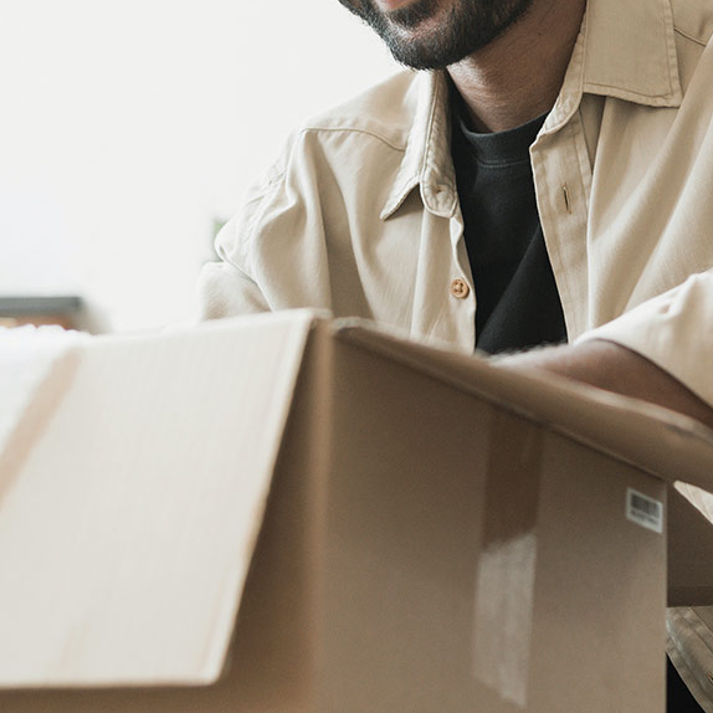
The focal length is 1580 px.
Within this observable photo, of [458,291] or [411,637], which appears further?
[458,291]

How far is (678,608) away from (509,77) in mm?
496

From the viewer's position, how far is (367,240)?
1.25 metres

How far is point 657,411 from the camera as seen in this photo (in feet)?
1.67

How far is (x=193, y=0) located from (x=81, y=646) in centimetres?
242

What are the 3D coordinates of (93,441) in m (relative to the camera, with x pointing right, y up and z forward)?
(-0.09, -0.03, 0.52)

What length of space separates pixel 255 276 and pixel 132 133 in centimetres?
162

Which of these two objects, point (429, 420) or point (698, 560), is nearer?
point (429, 420)

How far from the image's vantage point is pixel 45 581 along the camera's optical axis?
1.66 feet

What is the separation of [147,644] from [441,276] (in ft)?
2.45

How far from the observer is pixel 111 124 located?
9.20 feet

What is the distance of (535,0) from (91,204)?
1660 millimetres

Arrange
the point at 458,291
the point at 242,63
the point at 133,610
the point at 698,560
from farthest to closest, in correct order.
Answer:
the point at 242,63 > the point at 458,291 > the point at 698,560 > the point at 133,610

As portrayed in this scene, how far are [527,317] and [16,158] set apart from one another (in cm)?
184

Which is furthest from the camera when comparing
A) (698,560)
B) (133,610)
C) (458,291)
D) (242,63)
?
(242,63)

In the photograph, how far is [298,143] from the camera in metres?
1.30

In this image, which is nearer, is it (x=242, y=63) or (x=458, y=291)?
(x=458, y=291)

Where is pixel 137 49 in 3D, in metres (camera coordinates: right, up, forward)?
(-0.40, 0.55, 2.81)

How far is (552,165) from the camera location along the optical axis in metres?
1.18

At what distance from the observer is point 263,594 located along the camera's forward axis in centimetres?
50

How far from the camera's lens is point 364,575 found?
52 centimetres

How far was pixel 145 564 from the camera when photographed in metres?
0.49

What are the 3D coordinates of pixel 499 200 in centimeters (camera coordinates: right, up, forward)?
(11, 12, 124)
